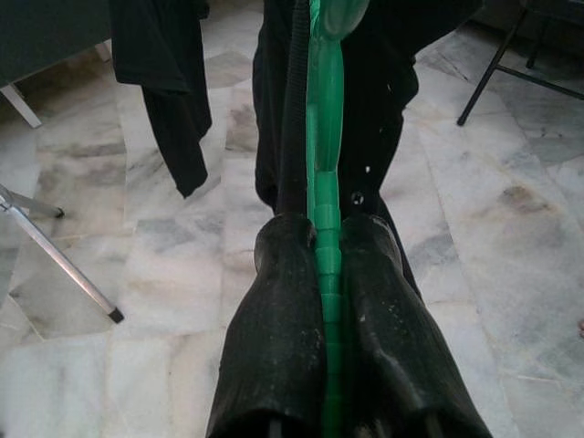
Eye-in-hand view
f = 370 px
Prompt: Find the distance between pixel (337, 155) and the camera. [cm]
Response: I'd say 9.9 cm.

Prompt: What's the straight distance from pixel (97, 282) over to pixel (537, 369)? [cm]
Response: Just about 104.0 cm.

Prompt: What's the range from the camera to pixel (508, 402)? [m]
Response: That's 0.713 m.

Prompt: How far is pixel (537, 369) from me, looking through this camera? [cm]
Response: About 74.2 cm from the camera.

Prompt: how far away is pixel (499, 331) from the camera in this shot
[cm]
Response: Somewhere near 79.1 cm.

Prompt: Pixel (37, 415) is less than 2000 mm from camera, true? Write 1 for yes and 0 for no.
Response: 1

